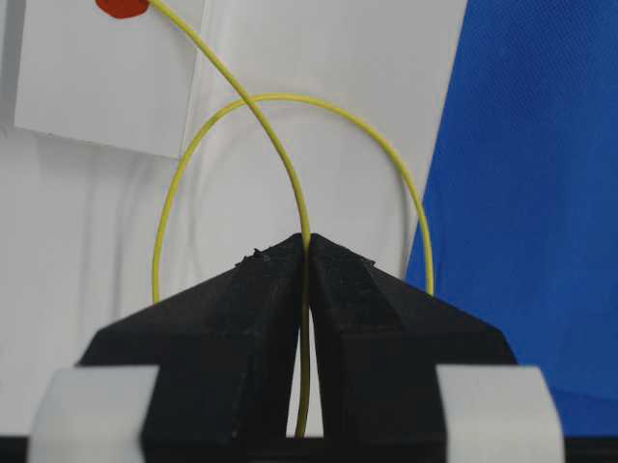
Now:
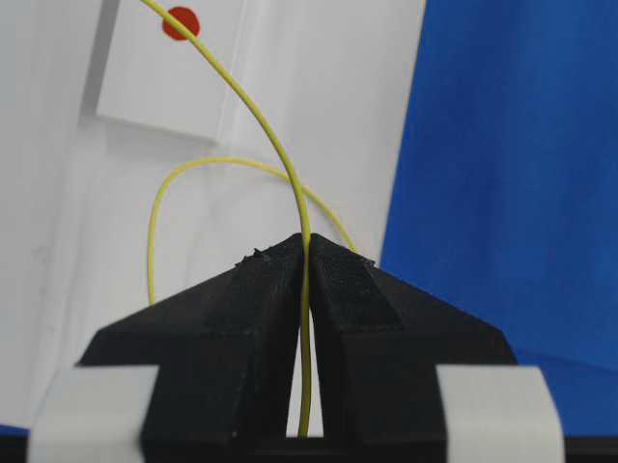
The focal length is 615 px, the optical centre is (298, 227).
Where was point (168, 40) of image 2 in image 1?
[104, 17]
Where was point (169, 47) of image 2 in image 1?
[108, 28]
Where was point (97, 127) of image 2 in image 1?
[24, 134]
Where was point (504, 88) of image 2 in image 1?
[584, 57]
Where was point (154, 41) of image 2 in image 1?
[84, 21]
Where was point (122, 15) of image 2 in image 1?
out of view
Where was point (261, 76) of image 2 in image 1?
[244, 53]
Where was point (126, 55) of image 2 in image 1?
[47, 43]
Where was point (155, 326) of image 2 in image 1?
on the gripper
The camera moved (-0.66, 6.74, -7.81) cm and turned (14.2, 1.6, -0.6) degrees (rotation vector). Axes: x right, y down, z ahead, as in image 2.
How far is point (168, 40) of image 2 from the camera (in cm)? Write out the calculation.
Same point in image 1: (104, 17)
Lens distortion: small
With the camera's turn undone = (104, 17) rotated by (-14.2, -1.6, 0.6) degrees = (97, 174)
Disparity in y = 174 − 40 = 134 px
Pixels from centre = 174 − 227 = -53 px
Depth = (focal length × move down − pixels from centre × move ahead) / disparity = (615 × 6.74 − (-53) × (-7.81)) / 134 = (4145.1 − 413.93) / 134 = 3731.17 / 134 = 27.8 cm
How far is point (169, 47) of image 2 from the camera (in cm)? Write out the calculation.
Same point in image 1: (108, 28)
Lens distortion: small
With the camera's turn undone = (108, 28) rotated by (-14.2, -1.6, 0.6) degrees = (100, 184)
Disparity in y = 184 − 47 = 137 px
Pixels from centre = 184 − 227 = -43 px
Depth = (focal length × move down − pixels from centre × move ahead) / disparity = (615 × 6.74 − (-43) × (-7.81)) / 137 = (4145.1 − 335.83) / 137 = 3809.27 / 137 = 27.8 cm
